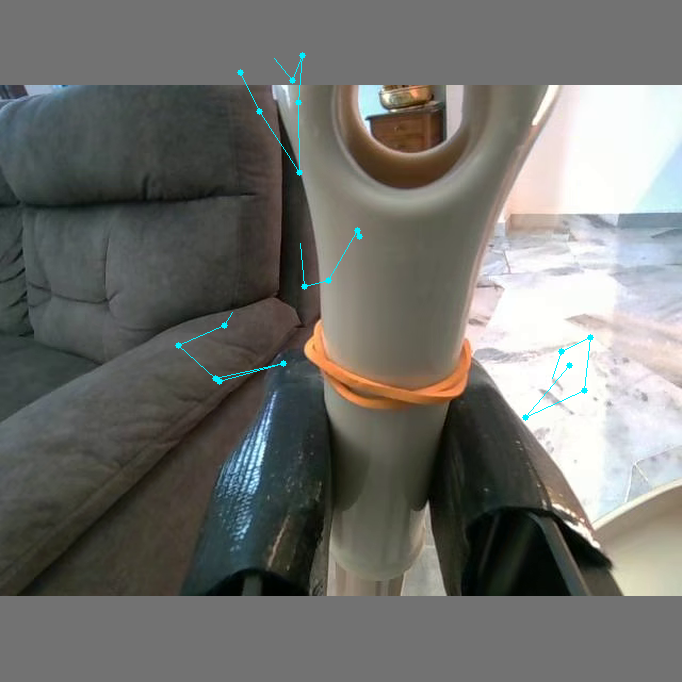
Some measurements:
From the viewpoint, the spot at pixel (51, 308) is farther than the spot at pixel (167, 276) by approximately 0.209 m.
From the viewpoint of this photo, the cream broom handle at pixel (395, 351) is 0.058 m away.
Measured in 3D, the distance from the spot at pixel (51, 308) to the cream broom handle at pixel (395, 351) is 1.114 m.
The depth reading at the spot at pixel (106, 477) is 0.469 m.
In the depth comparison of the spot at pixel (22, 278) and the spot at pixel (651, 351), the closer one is the spot at pixel (22, 278).
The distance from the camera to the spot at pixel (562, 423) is 1.120 m.
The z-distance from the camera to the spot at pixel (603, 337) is 1.408 m.
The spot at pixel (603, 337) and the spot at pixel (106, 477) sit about 1.462 m from each other.
